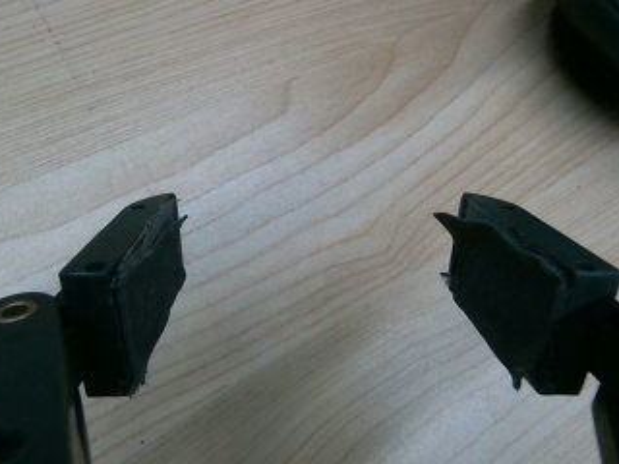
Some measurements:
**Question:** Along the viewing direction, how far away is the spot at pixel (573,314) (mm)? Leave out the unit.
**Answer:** 71

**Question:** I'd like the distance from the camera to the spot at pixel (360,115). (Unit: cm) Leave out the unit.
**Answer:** 16.0

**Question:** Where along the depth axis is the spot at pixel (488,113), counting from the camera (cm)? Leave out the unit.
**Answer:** 17.2

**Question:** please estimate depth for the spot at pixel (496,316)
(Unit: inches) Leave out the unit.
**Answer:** 3.4

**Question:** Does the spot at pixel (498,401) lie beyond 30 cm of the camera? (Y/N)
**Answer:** N

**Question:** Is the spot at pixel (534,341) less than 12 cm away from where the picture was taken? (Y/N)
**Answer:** Y

